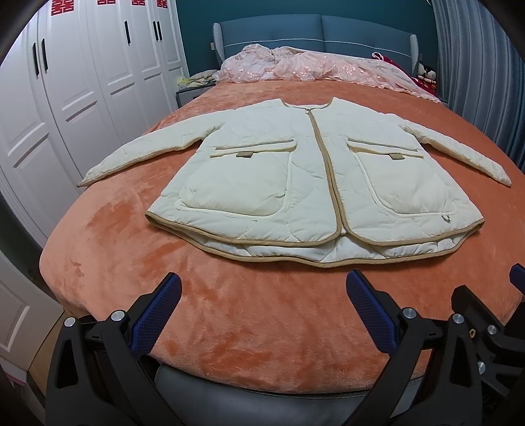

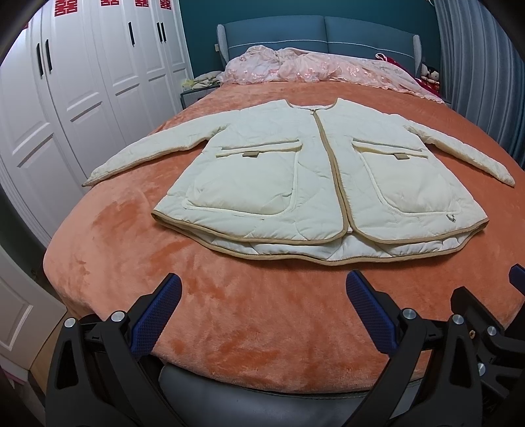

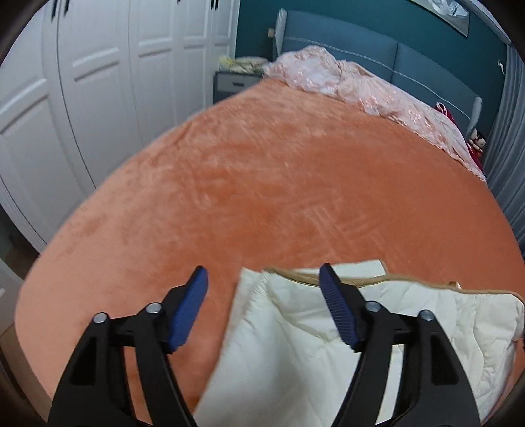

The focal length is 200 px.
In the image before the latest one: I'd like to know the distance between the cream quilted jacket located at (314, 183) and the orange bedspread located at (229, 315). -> 0.186 metres.
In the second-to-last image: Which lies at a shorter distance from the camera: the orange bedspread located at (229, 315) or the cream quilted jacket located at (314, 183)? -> The orange bedspread.
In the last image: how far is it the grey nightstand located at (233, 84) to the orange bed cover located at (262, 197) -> 1.456 metres.
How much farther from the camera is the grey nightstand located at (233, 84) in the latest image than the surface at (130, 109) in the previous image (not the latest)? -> 0.344 metres.
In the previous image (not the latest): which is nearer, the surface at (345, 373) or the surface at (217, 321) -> The surface at (345, 373).
